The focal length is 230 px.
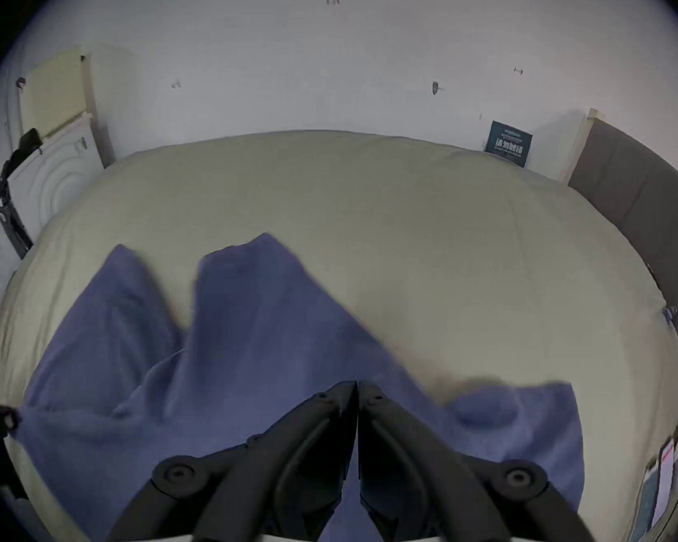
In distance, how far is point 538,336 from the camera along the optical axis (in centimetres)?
16.7

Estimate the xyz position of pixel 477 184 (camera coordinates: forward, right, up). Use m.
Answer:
(0.385, 0.267, 0.172)

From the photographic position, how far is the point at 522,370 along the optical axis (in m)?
0.147

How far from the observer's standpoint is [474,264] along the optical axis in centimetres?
23.2

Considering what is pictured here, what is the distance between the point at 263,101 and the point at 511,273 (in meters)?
0.835

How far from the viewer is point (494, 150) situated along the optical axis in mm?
614

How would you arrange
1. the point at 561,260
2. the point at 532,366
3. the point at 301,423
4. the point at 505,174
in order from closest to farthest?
the point at 301,423, the point at 532,366, the point at 561,260, the point at 505,174

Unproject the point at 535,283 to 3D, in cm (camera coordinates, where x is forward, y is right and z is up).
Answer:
(21.1, 23.1, -1.3)

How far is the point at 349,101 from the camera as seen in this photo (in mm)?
609

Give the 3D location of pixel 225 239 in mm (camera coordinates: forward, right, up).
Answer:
(256, -134, 38)

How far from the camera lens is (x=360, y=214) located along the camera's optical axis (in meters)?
0.289

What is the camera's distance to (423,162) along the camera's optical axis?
1.452 ft

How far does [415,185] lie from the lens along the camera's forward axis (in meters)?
0.357

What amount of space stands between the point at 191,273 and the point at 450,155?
596 millimetres

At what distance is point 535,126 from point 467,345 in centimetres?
85.9

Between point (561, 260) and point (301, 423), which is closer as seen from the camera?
point (301, 423)

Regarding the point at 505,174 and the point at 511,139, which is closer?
the point at 505,174

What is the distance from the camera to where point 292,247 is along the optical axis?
0.245m

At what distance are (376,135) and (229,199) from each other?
465 mm

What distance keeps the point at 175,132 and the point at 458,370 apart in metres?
1.153

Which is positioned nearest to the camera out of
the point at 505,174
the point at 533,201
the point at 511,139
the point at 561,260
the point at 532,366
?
the point at 532,366

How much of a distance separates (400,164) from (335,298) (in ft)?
1.130

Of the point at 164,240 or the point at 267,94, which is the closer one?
the point at 164,240
